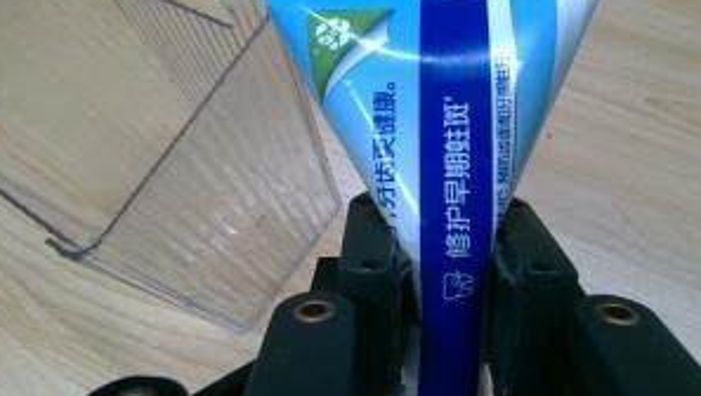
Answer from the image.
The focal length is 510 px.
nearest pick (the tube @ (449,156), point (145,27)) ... The tube @ (449,156).
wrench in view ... NO.
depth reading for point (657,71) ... 24.6 centimetres.
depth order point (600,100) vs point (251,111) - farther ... Point (600,100).
